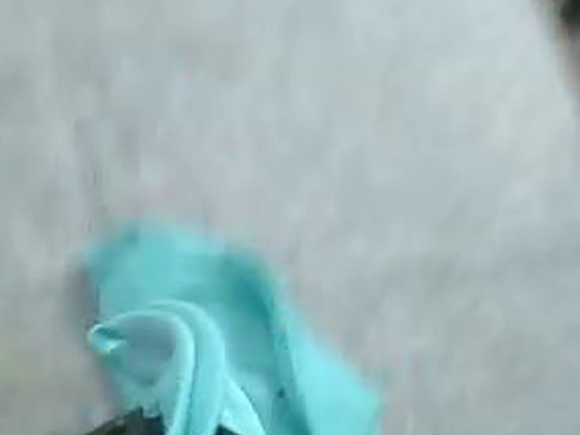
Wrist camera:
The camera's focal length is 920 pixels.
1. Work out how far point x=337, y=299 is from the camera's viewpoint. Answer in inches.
16.6 inches or so.
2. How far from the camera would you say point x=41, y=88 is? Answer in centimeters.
The depth is 40.4 centimeters.
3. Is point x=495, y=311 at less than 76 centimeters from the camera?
Yes
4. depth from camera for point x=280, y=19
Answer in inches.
It's roughly 18.9 inches from the lens.
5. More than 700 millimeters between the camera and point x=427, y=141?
No
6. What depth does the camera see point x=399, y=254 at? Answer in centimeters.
The camera is 44.8 centimeters from point x=399, y=254.
